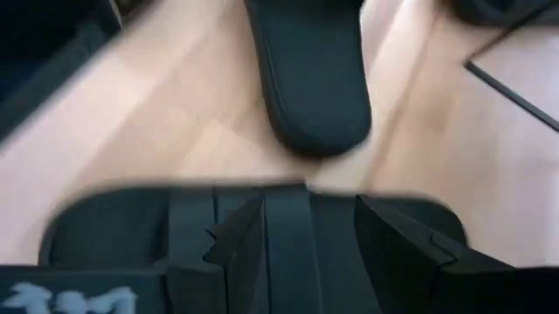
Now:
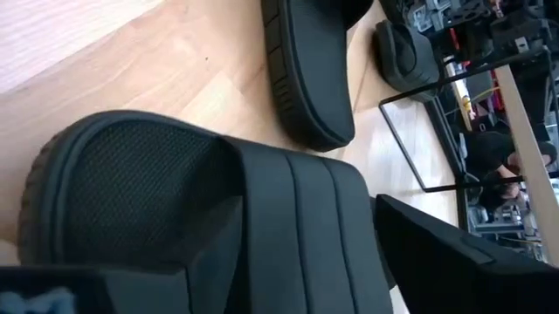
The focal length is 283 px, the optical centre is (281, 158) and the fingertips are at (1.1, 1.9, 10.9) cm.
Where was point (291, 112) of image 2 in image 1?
[283, 135]
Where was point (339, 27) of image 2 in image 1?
[349, 16]
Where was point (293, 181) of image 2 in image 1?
[214, 217]
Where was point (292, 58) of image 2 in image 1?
[270, 82]
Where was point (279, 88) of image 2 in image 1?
[271, 115]
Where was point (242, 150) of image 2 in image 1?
[171, 202]
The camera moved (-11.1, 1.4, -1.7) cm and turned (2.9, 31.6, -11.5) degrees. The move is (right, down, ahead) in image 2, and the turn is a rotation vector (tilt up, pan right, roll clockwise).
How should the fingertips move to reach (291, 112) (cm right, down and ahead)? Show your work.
Same point in image 1: (283, 135)
Lens distortion: small
With the camera's turn undone = (283, 135) rotated by (-2.9, -31.6, 11.5) degrees = (115, 130)
Disparity in x = 115 - 291 = -176 px
Pixels from centre = 115 - 281 = -166 px
Depth = (focal length * move right - pixels from centre * move ahead) / disparity = (283 * (-11.1) - (-166) * (-1.7)) / (-176) = (-3141.3 - 282.2) / (-176) = -3423.5 / (-176) = 19.5 cm
Right of the camera = (x - centre x) * depth / focal length = (291 - 281) * 19.5 / 283 = 0.7 cm
Down from the camera = (y - centre y) * depth / focal length = (112 - 158) * 19.5 / 283 = -3.2 cm
Offset = (right, down, depth) - fingertips = (0.7, -3.2, 19.5) - (1.1, 1.9, 10.9) = (-0.4, -5.1, 8.6) cm
Between the fingers? no
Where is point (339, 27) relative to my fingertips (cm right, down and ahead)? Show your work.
Same point in image 1: (349, 16)
Lens distortion: small
With the camera's turn undone = (349, 16) rotated by (-2.9, -31.6, 11.5) degrees = (216, 34)
Disparity in x = 216 - 339 = -123 px
Pixels from centre = 216 - 281 = -65 px
Depth = (focal length * move right - pixels from centre * move ahead) / disparity = (283 * (-11.1) - (-65) * (-1.7)) / (-123) = (-3141.3 - 110.5) / (-123) = -3251.8 / (-123) = 26.4 cm
Right of the camera = (x - centre x) * depth / focal length = (339 - 281) * 26.4 / 283 = 5.4 cm
Down from the camera = (y - centre y) * depth / focal length = (27 - 158) * 26.4 / 283 = -12.2 cm
Offset = (right, down, depth) - fingertips = (5.4, -12.2, 26.4) - (1.1, 1.9, 10.9) = (4.3, -14.1, 15.5) cm
Between the fingers? no
